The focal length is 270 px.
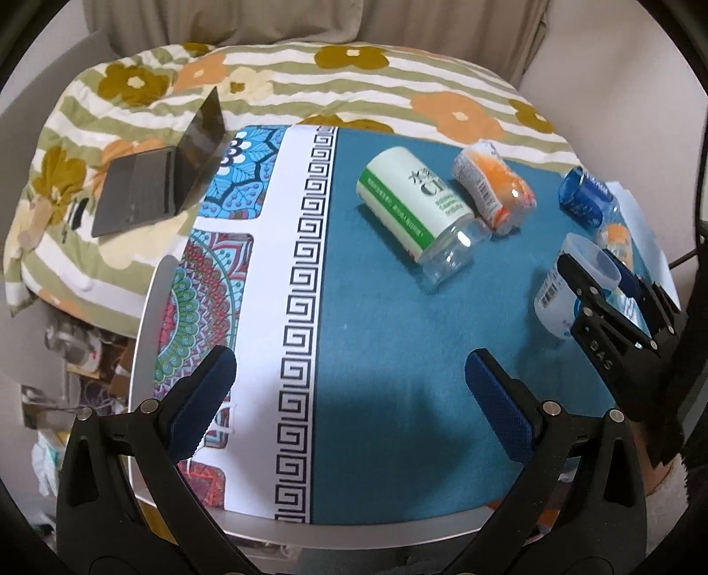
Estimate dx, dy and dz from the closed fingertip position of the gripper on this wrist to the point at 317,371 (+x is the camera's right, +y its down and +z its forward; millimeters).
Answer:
(-25, 38, 57)

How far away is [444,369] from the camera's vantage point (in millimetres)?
195

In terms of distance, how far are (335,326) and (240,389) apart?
0.289 ft

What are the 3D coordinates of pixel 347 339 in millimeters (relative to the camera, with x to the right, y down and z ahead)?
(-4, 50, 200)

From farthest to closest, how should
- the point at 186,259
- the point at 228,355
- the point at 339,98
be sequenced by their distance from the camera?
the point at 339,98 > the point at 186,259 > the point at 228,355

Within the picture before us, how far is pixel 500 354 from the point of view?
0.663 ft

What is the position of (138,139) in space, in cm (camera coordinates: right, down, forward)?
(-62.6, -38.9, 54.2)

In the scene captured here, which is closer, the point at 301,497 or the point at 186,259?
the point at 301,497

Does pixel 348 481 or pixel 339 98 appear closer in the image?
pixel 348 481

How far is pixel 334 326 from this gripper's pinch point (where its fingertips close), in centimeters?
7.5

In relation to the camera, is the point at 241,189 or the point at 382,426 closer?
the point at 382,426

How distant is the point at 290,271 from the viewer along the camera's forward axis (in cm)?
21.9

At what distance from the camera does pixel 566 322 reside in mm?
173

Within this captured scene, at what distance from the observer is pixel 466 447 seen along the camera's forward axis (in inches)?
6.57

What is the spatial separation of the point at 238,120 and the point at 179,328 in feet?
2.012

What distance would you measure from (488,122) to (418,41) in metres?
0.712

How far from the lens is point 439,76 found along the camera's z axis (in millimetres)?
747

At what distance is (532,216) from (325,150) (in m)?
0.257

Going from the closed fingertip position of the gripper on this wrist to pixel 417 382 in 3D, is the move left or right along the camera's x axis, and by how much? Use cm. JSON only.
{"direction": "right", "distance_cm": 5.0}

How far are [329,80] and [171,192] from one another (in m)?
0.556

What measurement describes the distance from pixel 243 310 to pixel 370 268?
10.9 cm

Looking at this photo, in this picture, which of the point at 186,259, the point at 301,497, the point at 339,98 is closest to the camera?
the point at 301,497

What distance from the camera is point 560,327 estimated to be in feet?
0.592

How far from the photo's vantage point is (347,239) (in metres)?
0.237

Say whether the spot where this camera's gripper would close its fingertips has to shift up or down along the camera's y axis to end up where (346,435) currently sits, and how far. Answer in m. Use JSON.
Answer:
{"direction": "down", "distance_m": 0.081}

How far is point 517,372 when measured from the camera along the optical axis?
19.5cm

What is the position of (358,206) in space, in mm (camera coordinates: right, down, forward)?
(5, -62, 253)
